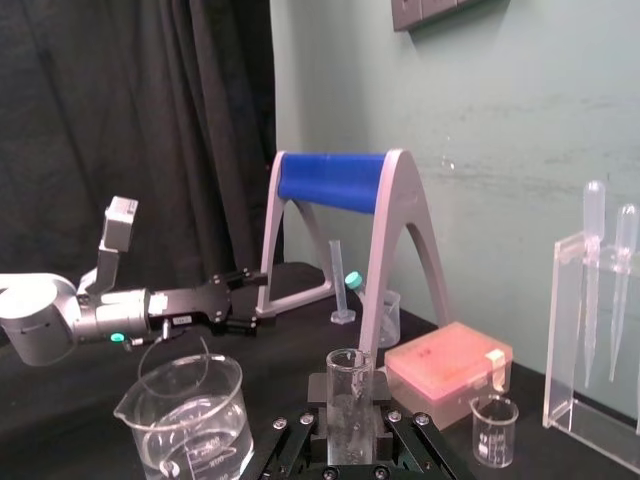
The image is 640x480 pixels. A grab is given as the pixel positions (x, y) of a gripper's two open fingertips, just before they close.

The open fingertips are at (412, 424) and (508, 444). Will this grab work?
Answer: No

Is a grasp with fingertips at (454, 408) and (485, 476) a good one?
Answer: No

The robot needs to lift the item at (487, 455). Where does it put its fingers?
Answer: [[458, 428], [530, 442]]

